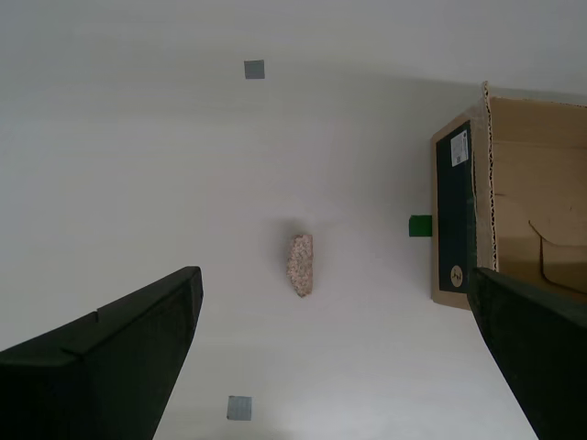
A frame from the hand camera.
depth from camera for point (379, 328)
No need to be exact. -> Approximately 403 mm
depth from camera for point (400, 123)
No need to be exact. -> Approximately 433 mm
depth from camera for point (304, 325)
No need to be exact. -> Approximately 397 mm
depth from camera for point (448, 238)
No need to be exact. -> Approximately 383 mm
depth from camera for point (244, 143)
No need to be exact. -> Approximately 415 mm
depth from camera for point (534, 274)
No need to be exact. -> Approximately 420 mm
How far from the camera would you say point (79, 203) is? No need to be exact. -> Approximately 391 mm
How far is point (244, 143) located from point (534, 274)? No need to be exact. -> Approximately 371 mm
